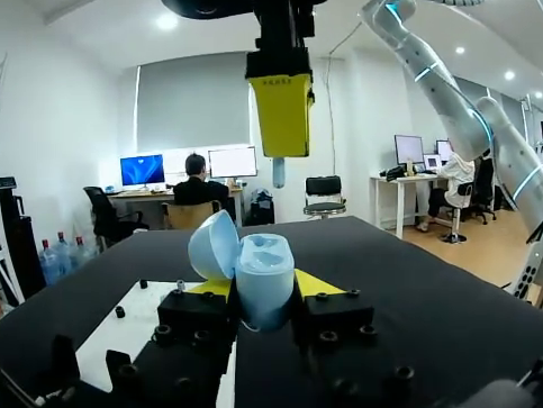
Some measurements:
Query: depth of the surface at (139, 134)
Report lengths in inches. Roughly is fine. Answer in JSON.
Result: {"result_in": 107}
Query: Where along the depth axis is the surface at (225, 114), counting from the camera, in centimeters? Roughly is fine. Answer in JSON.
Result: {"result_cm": 274}
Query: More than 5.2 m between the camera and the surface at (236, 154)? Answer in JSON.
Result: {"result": false}
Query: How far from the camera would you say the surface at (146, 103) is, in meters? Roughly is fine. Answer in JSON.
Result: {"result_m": 2.66}
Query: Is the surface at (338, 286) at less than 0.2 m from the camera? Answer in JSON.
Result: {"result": false}
